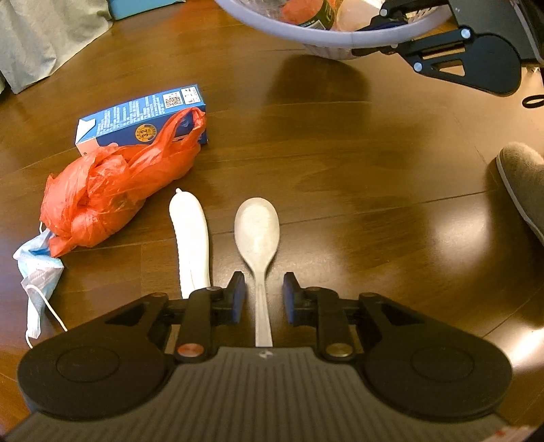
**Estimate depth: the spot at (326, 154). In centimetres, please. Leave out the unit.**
23.0

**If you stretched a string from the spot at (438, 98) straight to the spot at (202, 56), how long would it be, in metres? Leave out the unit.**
0.381

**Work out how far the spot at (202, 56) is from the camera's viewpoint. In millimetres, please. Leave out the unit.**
335

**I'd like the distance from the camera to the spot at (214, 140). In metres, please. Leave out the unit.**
0.239

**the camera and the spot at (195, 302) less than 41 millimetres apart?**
no

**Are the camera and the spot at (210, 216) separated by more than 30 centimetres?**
no

